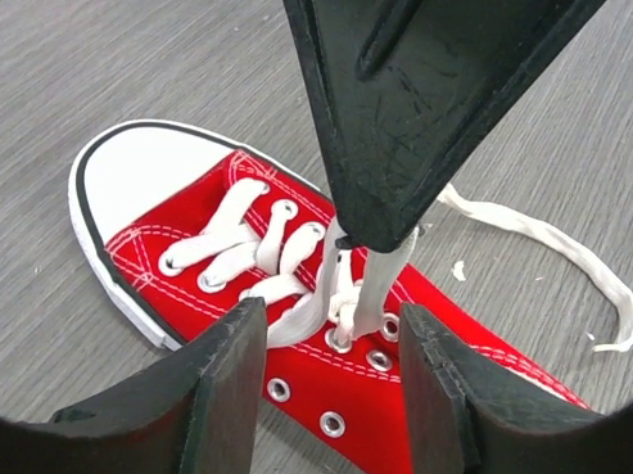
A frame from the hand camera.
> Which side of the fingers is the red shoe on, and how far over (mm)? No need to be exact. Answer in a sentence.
Measured left/right from the fingertips, the red shoe sits 46 millimetres to the left.
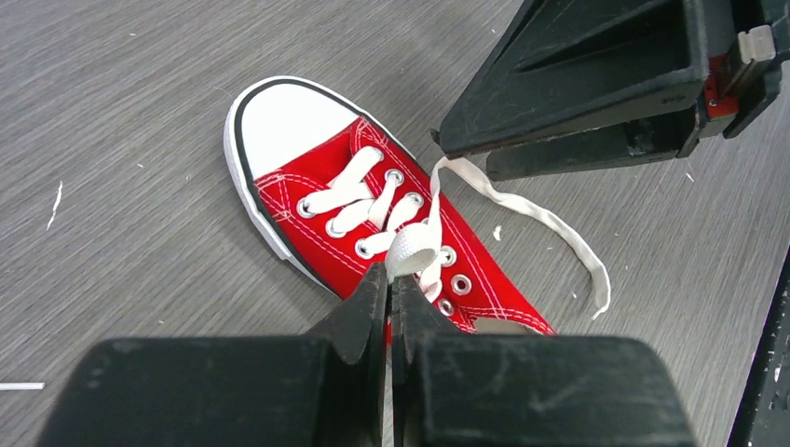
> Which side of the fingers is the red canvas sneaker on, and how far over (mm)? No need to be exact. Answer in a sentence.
Measured left/right from the fingertips, the red canvas sneaker sits 17 millimetres to the left.
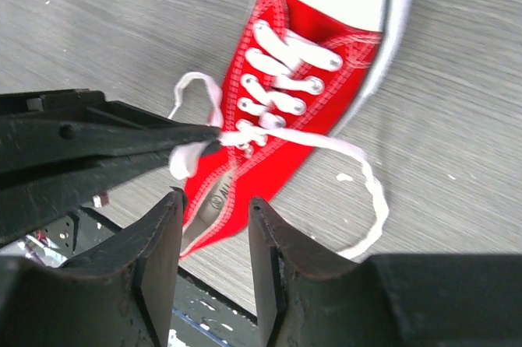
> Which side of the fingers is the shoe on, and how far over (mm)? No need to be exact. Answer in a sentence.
Measured left/right from the fingertips, the shoe sits 58 millimetres to the right.
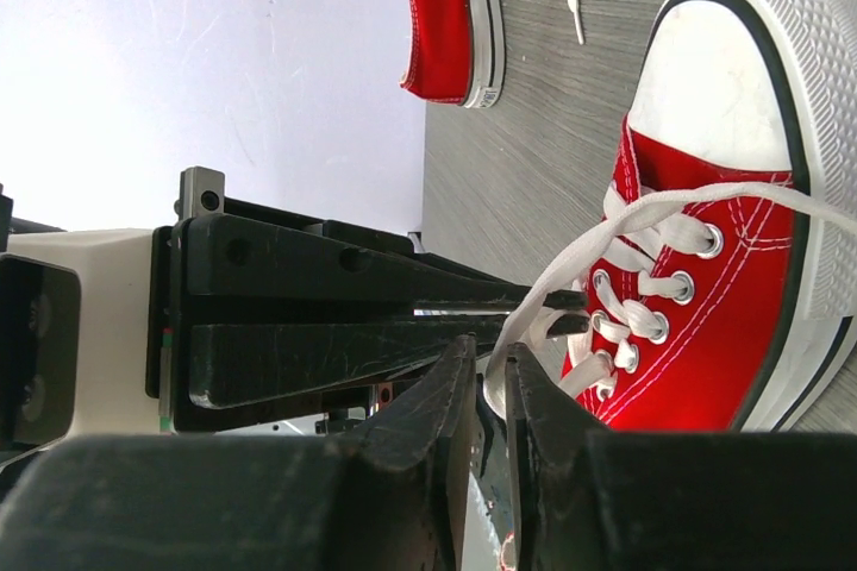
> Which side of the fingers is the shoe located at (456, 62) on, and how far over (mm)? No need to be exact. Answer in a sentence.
Measured left/right from the fingertips, the shoe located at (456, 62) sits 28 millimetres to the left.
